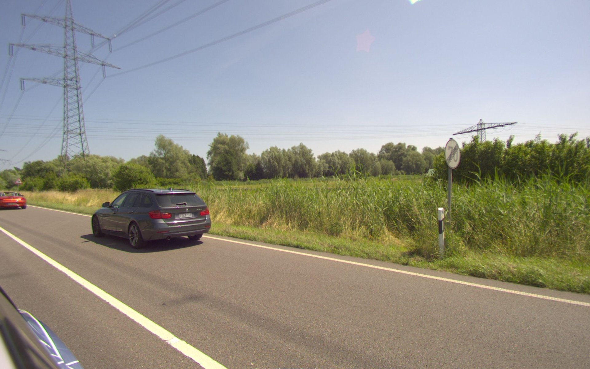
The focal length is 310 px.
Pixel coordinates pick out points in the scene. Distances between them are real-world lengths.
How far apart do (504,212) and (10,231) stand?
15671mm

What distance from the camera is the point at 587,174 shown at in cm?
1143

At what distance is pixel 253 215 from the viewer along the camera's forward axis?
1146cm

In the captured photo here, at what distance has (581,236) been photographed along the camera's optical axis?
605 cm

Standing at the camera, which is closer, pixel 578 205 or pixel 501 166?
pixel 578 205

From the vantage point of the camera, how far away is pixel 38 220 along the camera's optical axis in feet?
48.1

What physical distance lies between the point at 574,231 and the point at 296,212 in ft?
24.2

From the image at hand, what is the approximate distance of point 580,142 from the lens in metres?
11.7

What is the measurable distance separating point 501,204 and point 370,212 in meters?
3.57

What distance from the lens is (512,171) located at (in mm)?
12839

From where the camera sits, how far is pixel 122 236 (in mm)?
8027

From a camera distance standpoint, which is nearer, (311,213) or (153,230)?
(153,230)

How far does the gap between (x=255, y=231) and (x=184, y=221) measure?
154 inches

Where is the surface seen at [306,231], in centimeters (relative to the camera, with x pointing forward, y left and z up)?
(1011, -53, -153)

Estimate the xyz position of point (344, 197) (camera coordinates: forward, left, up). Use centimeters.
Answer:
(1024, -181, -44)

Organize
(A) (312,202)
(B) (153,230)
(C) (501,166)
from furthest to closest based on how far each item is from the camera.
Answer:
(C) (501,166), (A) (312,202), (B) (153,230)

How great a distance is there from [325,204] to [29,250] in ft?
26.4

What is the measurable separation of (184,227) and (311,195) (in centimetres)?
585

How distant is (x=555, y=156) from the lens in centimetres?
1222

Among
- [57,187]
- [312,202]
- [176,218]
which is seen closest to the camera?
[176,218]

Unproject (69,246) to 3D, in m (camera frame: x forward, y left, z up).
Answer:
(7.90, 5.69, -1.58)

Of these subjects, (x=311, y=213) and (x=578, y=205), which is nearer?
(x=578, y=205)

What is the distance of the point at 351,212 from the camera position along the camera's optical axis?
10614 millimetres
